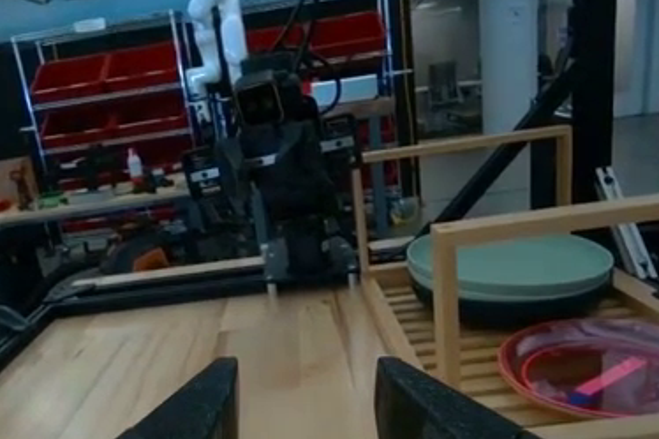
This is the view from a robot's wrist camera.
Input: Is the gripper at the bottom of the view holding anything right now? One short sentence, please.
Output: No, its two dark fingers are open with nothing between them.
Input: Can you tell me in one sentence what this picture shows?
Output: A gripper's open fingers point over a bare wooden work surface in a workshop, with a slatted wooden rack of round dishes on the right and black robotic equipment and red bins on shelves behind.
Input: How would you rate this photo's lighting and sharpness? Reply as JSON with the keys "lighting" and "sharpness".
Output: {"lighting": "dim", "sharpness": "somewhat blurry"}
Input: Report fingertip-to-pink plate @ (615,364) range.
Output: 439 millimeters
